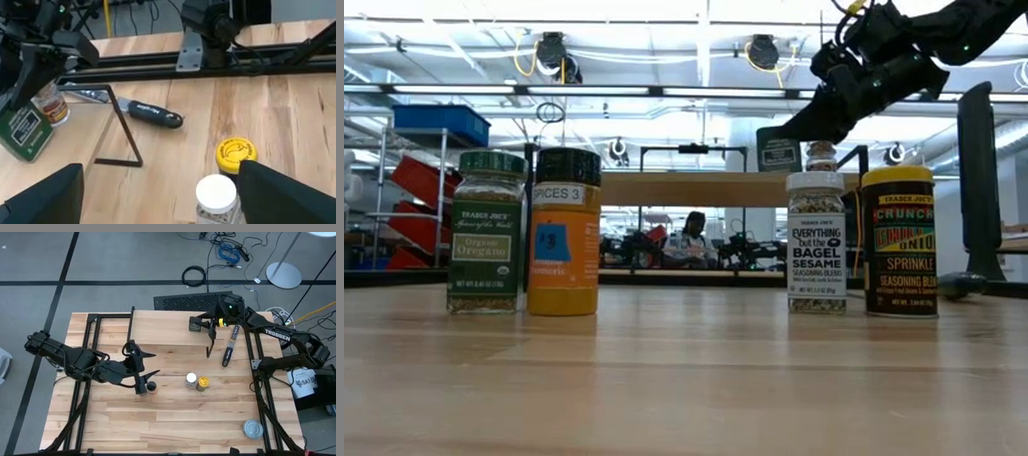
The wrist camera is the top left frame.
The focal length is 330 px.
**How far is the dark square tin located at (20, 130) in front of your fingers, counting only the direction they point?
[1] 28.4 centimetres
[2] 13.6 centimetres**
1

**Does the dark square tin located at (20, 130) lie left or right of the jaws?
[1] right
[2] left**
2

